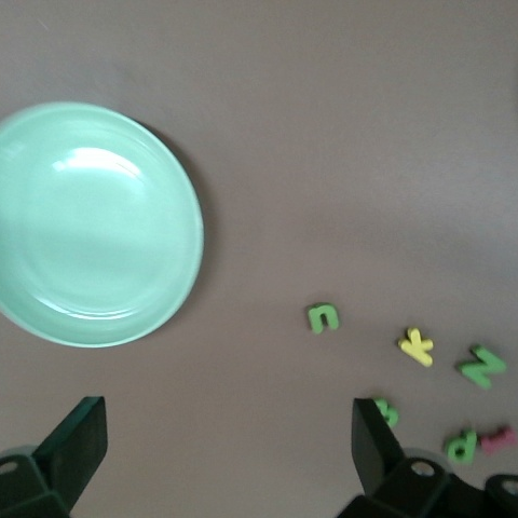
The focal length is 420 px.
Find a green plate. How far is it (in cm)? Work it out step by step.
Location: (80, 226)
Edge pixels: (79, 104), (79, 345)
Size in the image = 345 - 104 = 241 px
Actual size ≈ 19.8 cm
Distance from the camera = focal length × actual size / size in the image = 420 × 19.8 / 241 = 34.5 cm
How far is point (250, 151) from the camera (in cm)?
34.7
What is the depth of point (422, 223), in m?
0.357
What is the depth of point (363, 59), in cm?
33.0
